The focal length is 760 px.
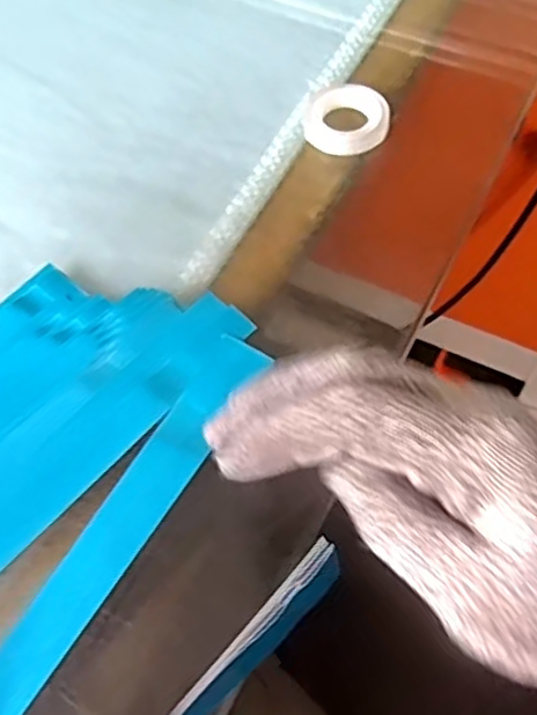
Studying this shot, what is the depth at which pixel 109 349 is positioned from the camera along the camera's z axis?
0.320 m

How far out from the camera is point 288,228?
369 mm

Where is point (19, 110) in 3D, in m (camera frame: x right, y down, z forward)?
(-0.136, -0.135, 0.413)

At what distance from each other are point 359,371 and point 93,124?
0.803 ft

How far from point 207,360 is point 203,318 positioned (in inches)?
0.76

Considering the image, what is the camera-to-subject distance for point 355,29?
16.93 inches

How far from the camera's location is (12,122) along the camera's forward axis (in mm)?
409

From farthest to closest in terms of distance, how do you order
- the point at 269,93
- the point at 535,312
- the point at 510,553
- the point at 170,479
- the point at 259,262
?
the point at 535,312 → the point at 269,93 → the point at 259,262 → the point at 170,479 → the point at 510,553

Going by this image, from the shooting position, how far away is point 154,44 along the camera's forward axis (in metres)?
0.433

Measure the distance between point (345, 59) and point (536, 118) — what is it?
329mm

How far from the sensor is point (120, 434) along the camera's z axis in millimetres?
305

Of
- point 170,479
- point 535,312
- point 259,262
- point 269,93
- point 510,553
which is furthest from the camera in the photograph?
point 535,312

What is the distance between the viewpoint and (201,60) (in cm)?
42.5

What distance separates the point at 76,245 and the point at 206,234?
0.208 ft

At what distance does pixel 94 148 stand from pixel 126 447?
0.176 metres

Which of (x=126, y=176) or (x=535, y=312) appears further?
(x=535, y=312)

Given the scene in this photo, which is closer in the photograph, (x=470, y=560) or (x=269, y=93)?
(x=470, y=560)

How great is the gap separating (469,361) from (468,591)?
0.888 m

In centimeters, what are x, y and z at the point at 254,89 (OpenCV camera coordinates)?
(-0.8, -14.6, 41.3)

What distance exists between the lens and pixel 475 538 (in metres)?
0.219

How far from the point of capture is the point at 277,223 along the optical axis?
14.52 inches

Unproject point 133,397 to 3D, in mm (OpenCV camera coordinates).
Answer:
(-55, 16, 311)

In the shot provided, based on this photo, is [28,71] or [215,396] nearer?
[215,396]
